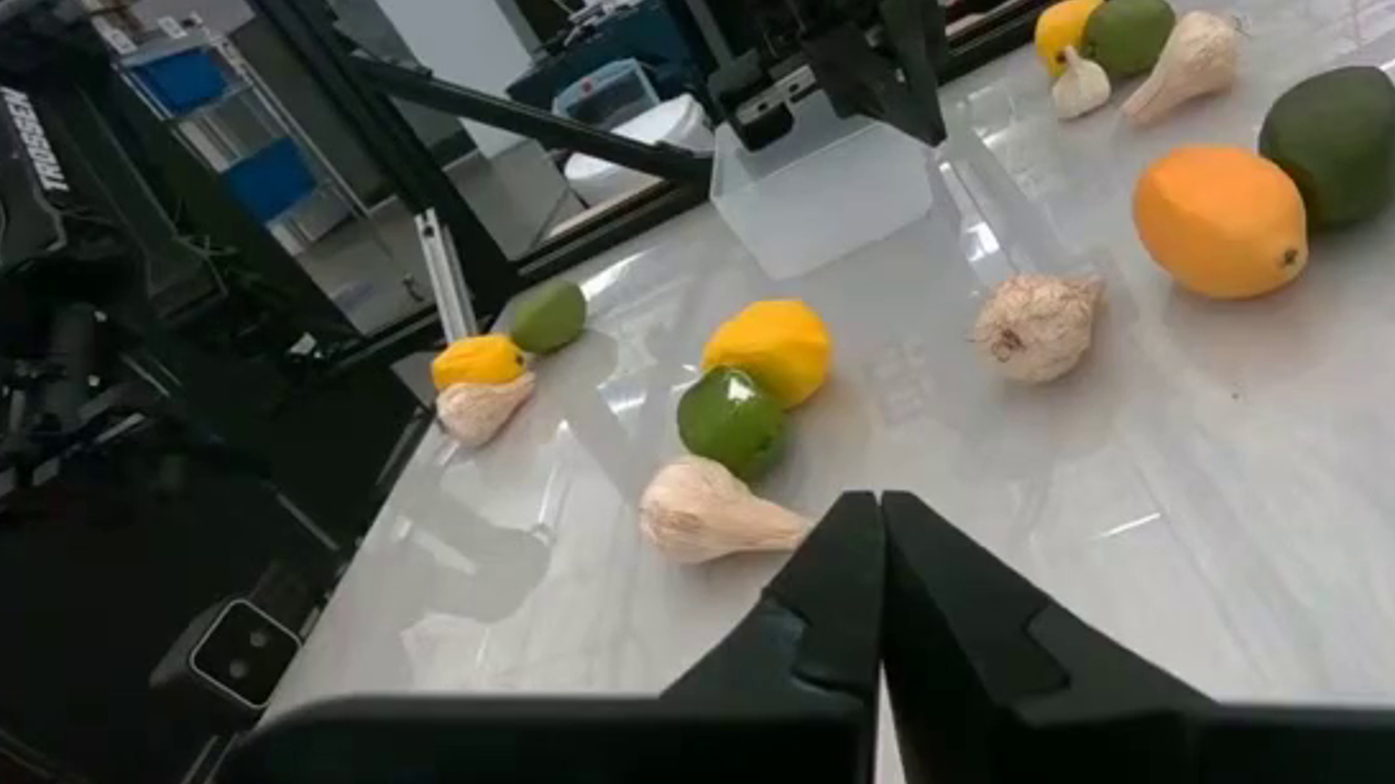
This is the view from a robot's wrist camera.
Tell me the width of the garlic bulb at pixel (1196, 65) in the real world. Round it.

About 0.03 meters

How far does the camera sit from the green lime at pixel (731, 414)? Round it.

About 0.34 meters

